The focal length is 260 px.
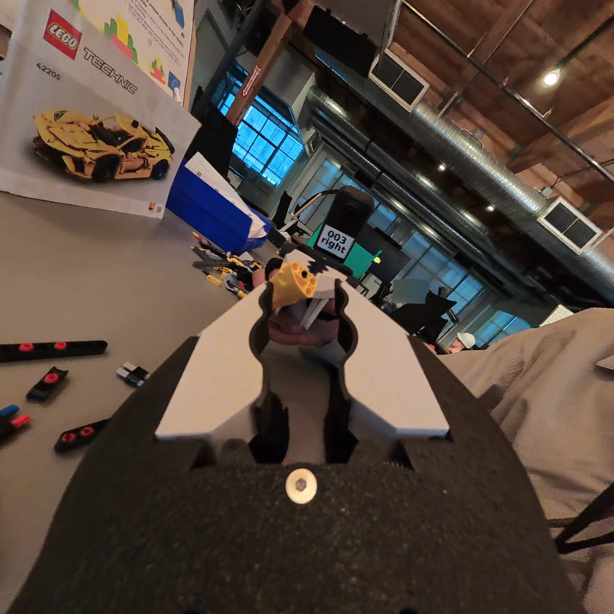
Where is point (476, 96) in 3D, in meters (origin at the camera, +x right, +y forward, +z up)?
(2.179, 3.315, 2.706)

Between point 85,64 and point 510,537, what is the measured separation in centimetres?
45.6

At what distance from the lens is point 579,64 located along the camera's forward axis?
7.655 ft

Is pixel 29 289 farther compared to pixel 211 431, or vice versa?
pixel 29 289

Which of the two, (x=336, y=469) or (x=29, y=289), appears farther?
(x=29, y=289)

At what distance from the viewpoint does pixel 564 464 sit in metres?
0.27

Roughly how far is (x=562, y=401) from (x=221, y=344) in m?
0.41

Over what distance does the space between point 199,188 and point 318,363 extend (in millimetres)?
461

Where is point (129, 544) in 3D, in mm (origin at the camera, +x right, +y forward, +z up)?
(-29, 43, -39)

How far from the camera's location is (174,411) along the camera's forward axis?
0.221ft

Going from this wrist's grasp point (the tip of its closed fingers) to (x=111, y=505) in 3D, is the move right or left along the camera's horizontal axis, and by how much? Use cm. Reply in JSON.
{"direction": "left", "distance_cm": 3.8}

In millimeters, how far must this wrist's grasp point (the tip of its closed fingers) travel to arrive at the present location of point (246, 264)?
395

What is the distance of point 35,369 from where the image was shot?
0.16 m

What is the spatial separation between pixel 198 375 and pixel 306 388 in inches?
11.25

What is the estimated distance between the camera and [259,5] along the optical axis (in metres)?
0.65

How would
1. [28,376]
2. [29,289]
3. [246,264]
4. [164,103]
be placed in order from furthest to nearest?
[246,264] > [164,103] > [29,289] > [28,376]

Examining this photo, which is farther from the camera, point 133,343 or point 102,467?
point 133,343

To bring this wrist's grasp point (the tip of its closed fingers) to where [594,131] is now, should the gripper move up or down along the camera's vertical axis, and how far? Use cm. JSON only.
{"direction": "up", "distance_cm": 159.3}

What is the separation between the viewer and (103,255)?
0.969 ft

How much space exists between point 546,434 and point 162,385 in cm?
40.8

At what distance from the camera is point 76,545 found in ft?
0.15

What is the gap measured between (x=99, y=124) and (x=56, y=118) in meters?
0.05

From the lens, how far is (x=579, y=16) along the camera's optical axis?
81.41 inches

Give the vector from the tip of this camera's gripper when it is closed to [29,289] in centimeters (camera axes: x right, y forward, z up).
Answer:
(-21.5, 4.8, -0.1)

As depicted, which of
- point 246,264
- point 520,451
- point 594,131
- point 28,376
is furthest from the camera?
point 594,131

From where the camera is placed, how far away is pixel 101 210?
0.38 metres

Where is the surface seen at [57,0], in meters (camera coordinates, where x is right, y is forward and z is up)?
(-0.220, 0.228, 0.271)
